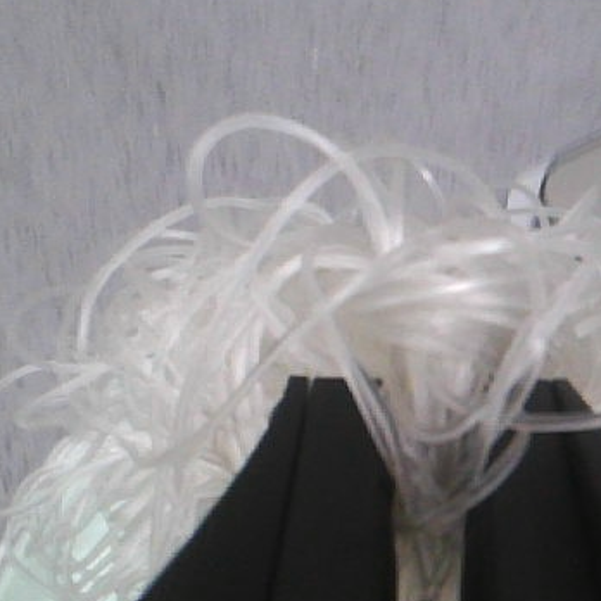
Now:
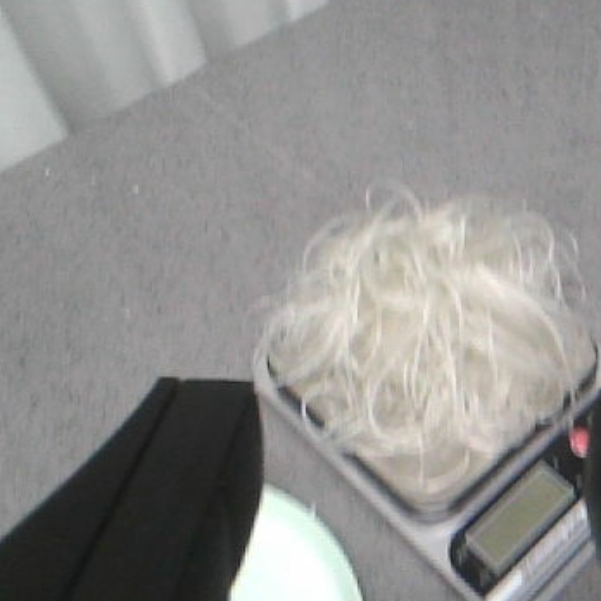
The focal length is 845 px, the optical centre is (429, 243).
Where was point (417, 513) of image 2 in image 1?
out of view
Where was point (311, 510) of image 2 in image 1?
hidden
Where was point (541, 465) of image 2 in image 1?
out of view
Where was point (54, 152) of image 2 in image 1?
out of view
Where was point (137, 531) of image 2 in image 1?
on the gripper
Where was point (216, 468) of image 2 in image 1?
on the gripper
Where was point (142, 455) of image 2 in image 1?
on the gripper
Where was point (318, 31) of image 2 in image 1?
out of view
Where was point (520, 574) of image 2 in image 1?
out of view
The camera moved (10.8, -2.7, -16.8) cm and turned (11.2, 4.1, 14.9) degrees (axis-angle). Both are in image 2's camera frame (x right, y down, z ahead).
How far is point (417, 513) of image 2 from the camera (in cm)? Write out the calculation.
Match in image 1: out of view, so can't triangulate
Depth by eye ≈ 40.1 cm
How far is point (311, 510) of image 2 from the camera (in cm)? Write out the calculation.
Match in image 1: hidden, so can't triangulate
Depth by eye ≈ 43.4 cm
